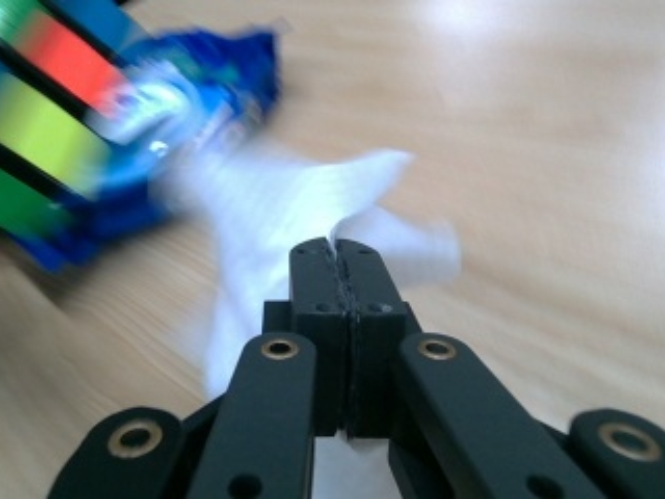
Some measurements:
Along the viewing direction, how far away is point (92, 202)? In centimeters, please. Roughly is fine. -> 21 centimeters
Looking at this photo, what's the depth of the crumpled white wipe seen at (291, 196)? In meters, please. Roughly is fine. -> 0.23 meters
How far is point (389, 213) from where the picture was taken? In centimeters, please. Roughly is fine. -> 22 centimeters
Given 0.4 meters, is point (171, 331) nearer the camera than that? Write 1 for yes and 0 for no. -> 1
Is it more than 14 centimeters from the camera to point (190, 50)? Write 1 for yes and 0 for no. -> 1
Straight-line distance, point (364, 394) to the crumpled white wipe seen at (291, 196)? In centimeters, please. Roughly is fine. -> 16 centimeters
